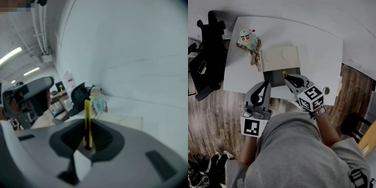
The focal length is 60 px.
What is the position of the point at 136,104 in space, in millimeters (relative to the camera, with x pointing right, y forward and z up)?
(337, 409, -86)

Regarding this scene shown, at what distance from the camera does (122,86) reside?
49.6 centimetres

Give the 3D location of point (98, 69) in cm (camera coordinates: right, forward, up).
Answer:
(5.9, 62.8, 28.3)

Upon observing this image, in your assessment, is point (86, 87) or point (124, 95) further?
point (86, 87)

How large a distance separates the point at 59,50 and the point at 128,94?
226.9cm

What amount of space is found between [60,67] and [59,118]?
2.174 meters

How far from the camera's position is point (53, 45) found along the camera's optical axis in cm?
173.3

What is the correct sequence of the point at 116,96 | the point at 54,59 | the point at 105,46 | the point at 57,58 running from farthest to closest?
the point at 54,59
the point at 57,58
the point at 116,96
the point at 105,46

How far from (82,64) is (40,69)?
5.546 metres

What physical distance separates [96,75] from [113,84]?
0.253 metres

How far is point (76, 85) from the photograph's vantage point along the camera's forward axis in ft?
5.230

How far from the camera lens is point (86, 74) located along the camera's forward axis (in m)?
0.891

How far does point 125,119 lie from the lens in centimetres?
25.8

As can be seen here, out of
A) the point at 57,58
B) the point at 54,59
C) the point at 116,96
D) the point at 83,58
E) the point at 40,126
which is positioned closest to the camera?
the point at 116,96

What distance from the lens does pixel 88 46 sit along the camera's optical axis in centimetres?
55.9

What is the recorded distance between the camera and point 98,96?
38.2 cm

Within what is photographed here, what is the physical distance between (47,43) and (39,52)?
657mm

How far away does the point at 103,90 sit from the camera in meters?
0.756

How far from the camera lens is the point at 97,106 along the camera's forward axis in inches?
16.13

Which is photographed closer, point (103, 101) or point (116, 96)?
point (103, 101)

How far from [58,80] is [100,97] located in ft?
18.226

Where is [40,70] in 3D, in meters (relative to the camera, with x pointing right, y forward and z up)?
(-4.821, 3.630, 2.074)

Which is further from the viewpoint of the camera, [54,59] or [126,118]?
[54,59]
